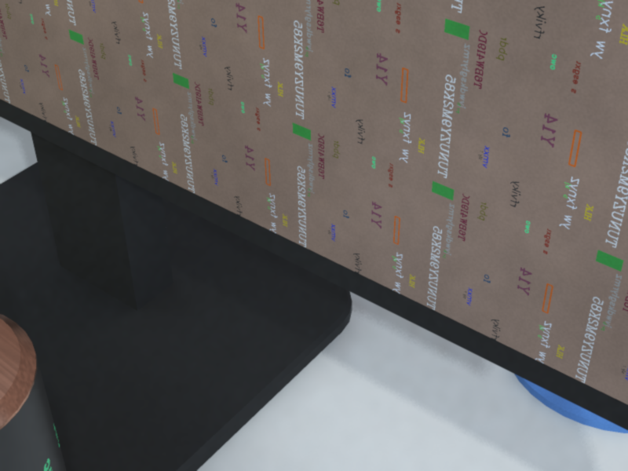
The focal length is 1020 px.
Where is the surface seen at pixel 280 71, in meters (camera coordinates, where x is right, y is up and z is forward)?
(-0.011, 0.052, 0.327)

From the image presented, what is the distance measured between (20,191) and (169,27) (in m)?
0.25

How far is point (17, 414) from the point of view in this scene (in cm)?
30.2

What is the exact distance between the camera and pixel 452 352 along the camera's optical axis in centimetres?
48.1

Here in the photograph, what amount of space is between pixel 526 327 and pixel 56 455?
0.16 meters

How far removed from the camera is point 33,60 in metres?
0.41

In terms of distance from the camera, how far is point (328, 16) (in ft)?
0.99

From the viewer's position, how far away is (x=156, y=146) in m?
0.39

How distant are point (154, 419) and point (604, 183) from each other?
240mm

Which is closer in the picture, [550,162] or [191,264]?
[550,162]

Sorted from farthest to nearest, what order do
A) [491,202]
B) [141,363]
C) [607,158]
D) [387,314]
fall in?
[387,314]
[141,363]
[491,202]
[607,158]

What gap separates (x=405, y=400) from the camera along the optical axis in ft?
1.50

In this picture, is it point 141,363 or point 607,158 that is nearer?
point 607,158

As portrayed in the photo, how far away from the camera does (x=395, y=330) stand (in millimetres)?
493

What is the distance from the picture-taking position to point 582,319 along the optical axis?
301 millimetres

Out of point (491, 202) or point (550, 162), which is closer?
point (550, 162)

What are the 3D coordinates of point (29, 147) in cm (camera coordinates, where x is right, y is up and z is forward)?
(-17.2, 5.3, 61.7)

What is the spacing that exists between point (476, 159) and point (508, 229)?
24 mm

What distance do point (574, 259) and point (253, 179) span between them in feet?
0.41

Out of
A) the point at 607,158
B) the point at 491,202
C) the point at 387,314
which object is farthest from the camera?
the point at 387,314

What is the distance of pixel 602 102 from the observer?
0.26 meters

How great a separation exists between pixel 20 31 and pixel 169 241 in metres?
0.15

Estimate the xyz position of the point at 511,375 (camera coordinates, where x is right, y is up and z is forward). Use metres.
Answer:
(0.091, -0.064, 0.469)
